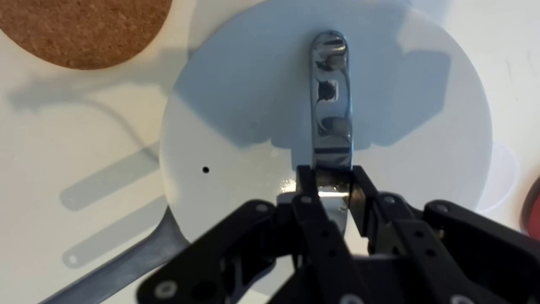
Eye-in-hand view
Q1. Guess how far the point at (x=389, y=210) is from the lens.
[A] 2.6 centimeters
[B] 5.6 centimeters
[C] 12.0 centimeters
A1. C

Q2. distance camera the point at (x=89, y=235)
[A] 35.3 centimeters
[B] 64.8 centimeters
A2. A

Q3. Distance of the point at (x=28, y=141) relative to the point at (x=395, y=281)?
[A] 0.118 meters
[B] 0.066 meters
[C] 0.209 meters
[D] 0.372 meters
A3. D

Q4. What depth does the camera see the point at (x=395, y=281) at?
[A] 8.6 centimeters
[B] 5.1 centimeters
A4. A

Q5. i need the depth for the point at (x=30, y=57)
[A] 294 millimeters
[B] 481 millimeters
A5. A

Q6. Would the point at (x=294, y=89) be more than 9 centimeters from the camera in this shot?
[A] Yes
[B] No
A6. A

